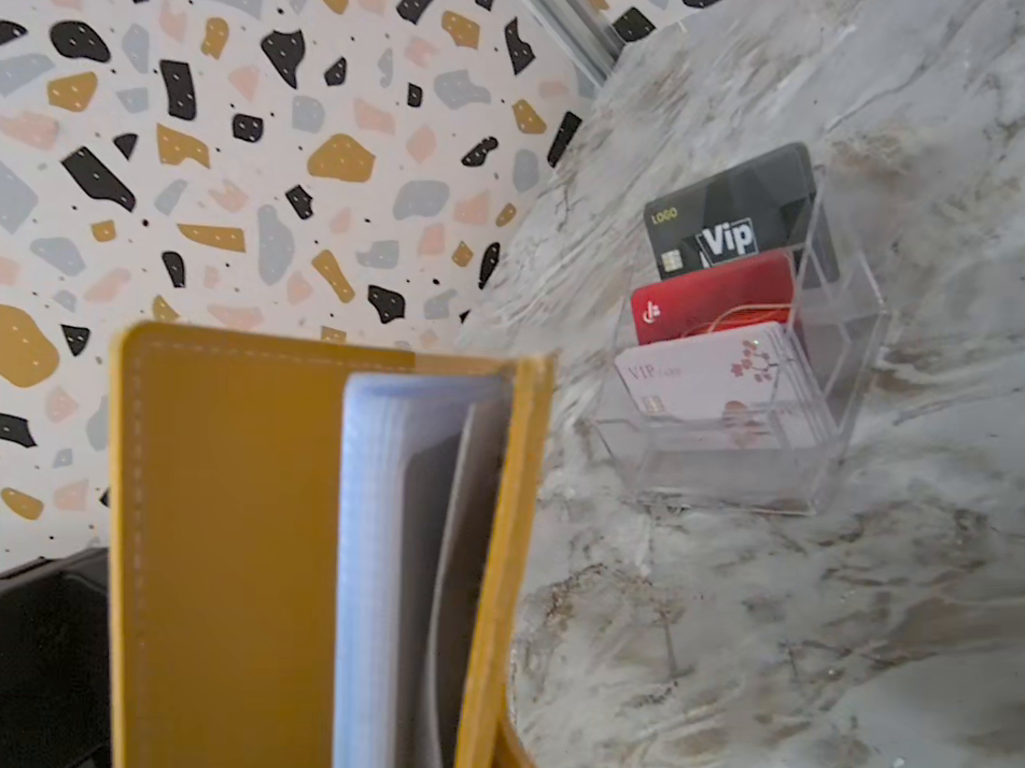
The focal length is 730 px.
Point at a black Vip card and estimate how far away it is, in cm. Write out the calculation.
Location: (739, 215)
Opposite edges: (651, 240), (815, 188)
Apparent size = sqrt((815 - 651)^2 + (240 - 188)^2) = 172 px
Actual size: about 8.0 cm
Depth = focal length * actual size / apparent size = 730 * 8.0 / 172 = 34.0 cm
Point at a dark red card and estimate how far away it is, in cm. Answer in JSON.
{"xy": [725, 296], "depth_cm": 31.5}
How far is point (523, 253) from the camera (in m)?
0.652
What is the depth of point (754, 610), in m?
0.290
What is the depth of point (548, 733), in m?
0.345
